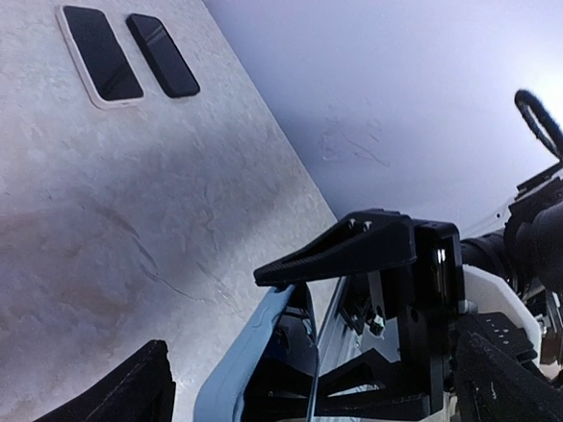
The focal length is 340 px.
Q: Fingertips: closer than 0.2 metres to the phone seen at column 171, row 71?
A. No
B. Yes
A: A.
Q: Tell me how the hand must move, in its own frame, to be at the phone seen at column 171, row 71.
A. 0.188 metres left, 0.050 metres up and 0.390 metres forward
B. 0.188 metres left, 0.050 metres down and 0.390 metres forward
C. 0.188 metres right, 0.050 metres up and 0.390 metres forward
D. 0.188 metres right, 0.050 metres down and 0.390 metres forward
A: A.
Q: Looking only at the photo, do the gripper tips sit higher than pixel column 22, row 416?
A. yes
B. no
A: A.
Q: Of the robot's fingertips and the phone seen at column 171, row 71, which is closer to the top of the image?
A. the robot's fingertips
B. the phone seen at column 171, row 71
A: B.
